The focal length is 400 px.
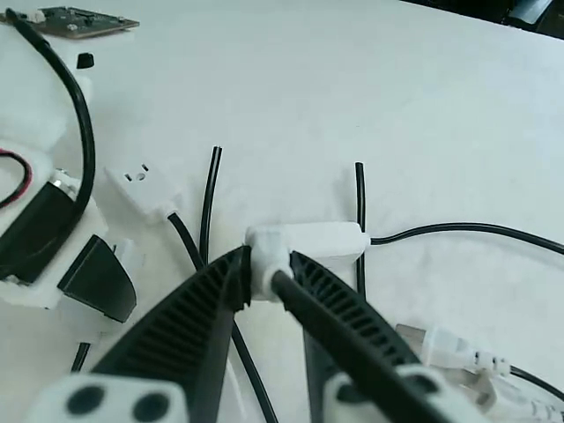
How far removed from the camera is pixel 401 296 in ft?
0.763

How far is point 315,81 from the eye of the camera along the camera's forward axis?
34.5cm

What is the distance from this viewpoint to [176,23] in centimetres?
39.5

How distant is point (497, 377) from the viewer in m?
0.207

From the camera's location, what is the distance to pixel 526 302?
0.232m

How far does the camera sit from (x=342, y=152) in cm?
29.7

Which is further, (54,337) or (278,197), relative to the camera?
(278,197)

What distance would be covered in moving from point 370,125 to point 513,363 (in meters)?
0.189

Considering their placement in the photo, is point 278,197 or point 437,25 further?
point 437,25

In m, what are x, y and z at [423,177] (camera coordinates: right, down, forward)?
(0.095, -0.025, 0.284)

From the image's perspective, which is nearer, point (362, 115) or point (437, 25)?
point (362, 115)

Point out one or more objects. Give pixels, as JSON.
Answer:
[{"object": "white plug", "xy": [308, 241]}]

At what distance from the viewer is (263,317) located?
22.4cm

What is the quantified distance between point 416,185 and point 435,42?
0.183 metres

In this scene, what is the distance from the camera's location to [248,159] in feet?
0.955

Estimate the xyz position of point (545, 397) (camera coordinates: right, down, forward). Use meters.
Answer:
(0.131, 0.095, 0.202)

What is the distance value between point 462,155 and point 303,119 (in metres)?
0.123

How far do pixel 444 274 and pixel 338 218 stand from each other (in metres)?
0.073
